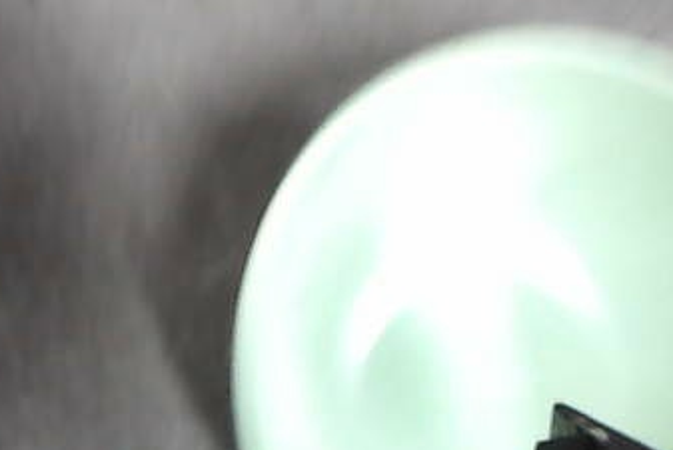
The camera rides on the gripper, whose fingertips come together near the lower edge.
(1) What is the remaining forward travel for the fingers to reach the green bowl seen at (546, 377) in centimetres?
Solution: 9.6
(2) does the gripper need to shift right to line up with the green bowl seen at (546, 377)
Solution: yes
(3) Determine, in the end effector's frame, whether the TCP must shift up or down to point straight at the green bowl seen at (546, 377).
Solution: down
